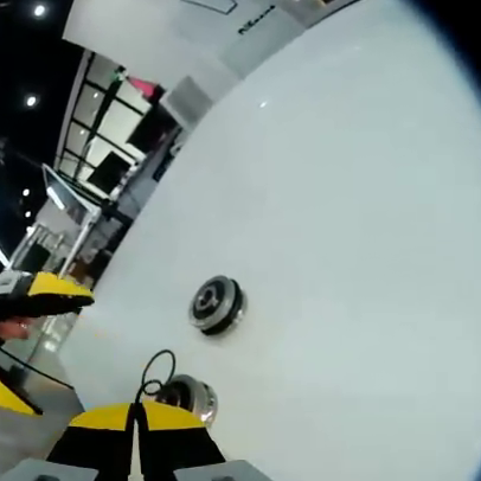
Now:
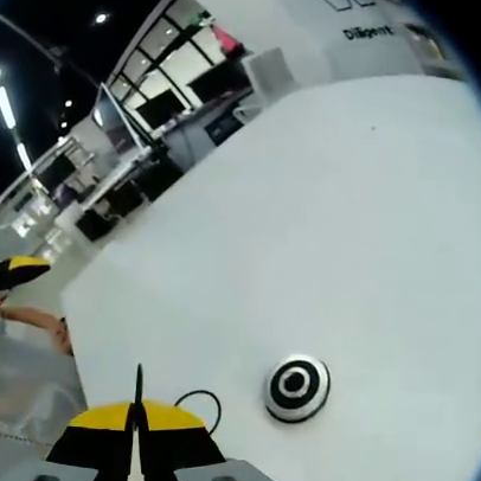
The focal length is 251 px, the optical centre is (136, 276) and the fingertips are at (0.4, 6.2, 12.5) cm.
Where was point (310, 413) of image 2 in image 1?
[225, 316]
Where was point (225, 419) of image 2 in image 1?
[177, 365]
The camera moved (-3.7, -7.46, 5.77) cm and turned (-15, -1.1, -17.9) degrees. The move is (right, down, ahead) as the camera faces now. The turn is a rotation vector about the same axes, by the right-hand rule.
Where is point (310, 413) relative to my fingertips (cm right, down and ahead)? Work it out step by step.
Match in image 1: (225, 316)
Lens distortion: too large to triangulate
Estimated depth ≈ 9.8 cm
Right of the camera ≈ 9.6 cm
Down from the camera ≈ 7.5 cm
Offset = (right, down, depth) − fingertips = (9.6, 7.5, 9.8) − (0.4, 6.2, 12.5) = (9.2, 1.3, -2.7) cm
Between the fingers? no
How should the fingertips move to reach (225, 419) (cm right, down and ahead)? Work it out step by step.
Match in image 1: (177, 365)
Lens distortion: too large to triangulate
Estimated depth ≈ 14.5 cm
Right of the camera ≈ 6.2 cm
Down from the camera ≈ 9.9 cm
Offset = (right, down, depth) − fingertips = (6.2, 9.9, 14.5) − (0.4, 6.2, 12.5) = (5.8, 3.7, 2.0) cm
Between the fingers? no
